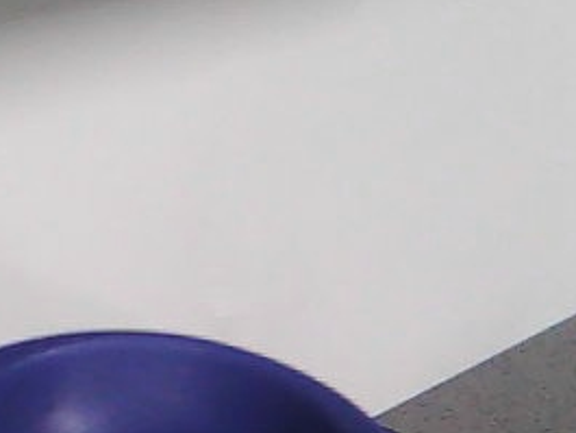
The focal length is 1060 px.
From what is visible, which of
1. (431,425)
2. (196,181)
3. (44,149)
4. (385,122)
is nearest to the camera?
(44,149)

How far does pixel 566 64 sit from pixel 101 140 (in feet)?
0.94

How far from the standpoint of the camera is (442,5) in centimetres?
52.4

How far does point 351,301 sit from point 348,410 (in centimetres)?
43.2

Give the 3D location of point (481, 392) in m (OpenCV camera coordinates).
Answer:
(0.103, 0.095, 0.595)

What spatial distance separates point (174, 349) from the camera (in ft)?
0.41

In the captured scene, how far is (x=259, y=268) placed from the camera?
50.0cm

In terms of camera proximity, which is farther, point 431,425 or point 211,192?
point 431,425

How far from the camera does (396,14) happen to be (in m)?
0.51

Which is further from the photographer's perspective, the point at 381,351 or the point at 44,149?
the point at 381,351

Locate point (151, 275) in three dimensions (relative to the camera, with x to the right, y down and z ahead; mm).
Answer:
(-59, 25, 457)

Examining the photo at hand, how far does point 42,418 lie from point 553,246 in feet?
1.84

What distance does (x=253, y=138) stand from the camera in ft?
1.55

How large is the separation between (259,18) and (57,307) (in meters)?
0.15

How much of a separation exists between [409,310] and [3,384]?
18.85 inches

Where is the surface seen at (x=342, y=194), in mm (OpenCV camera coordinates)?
(26, -10, 521)

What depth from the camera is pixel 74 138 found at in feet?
1.34

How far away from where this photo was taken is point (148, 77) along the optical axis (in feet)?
1.40

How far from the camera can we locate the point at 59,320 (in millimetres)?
432

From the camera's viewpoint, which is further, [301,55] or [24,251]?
[301,55]

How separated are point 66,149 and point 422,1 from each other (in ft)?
0.64

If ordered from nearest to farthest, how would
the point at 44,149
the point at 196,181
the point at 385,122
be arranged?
the point at 44,149
the point at 196,181
the point at 385,122

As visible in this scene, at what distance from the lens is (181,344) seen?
0.13m
